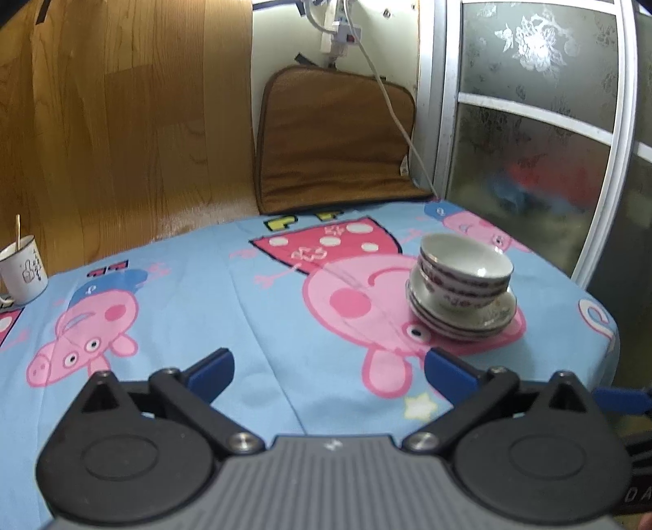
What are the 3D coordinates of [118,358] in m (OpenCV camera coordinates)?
(-0.207, 0.076, 0.233)

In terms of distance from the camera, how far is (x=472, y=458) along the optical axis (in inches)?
1.97

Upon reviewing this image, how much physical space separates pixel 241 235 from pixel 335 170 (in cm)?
26.9

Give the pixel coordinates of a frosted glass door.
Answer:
(537,126)

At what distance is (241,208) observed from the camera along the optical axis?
0.553 m

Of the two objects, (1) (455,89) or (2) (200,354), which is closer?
(2) (200,354)

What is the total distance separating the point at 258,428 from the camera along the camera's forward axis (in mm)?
195

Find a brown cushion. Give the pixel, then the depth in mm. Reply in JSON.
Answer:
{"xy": [334, 139], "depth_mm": 576}

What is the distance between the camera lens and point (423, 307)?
26.9 cm

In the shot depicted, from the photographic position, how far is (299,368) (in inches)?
9.62

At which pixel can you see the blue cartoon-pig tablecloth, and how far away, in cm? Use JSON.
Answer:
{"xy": [204, 294], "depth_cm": 32.6}

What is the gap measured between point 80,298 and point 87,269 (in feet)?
0.335

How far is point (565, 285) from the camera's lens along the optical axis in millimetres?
362

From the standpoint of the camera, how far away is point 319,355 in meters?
0.257

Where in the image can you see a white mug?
(20, 271)

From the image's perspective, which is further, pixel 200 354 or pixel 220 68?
pixel 220 68

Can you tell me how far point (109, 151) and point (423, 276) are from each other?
0.531 metres

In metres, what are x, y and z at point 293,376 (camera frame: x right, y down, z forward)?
(-0.032, 0.078, 0.237)

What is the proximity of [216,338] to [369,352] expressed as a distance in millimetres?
142

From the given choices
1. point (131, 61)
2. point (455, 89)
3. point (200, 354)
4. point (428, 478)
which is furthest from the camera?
point (455, 89)

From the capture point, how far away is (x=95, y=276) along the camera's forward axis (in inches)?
14.13
